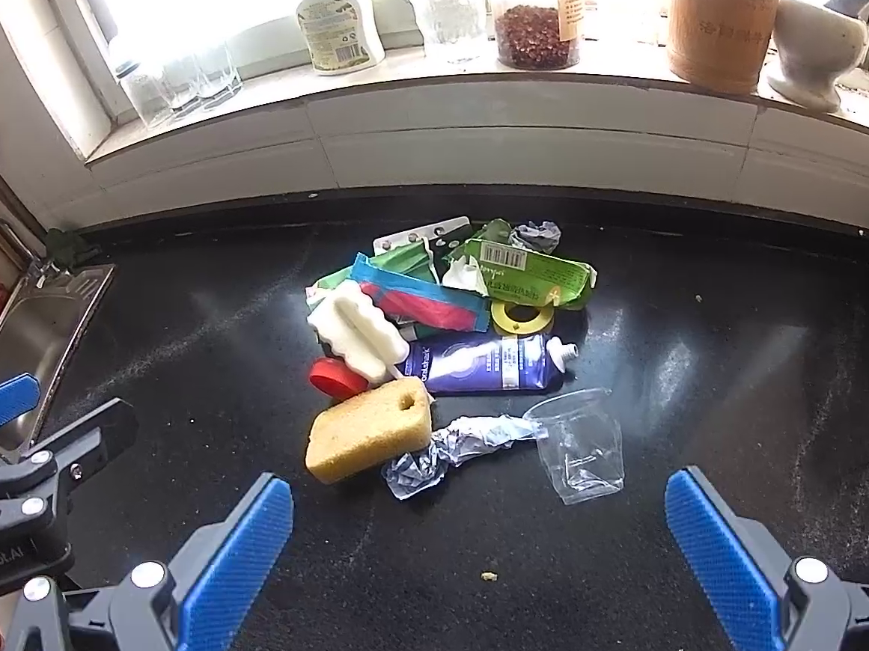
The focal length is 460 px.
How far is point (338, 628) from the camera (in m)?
0.299
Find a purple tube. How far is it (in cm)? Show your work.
Location: (450, 363)
Edge pixels: (488, 333), (490, 392)
Span in pixels = √((490 - 488)² + (392 - 333)²) = 59 px
Real span ≈ 5.3 cm
Depth = focal length × real span / span in pixels = 460 × 5.3 / 59 = 41.3 cm
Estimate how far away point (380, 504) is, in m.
0.350
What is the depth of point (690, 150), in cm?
38.2
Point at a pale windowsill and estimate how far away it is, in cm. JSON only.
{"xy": [641, 66], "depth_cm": 34.3}
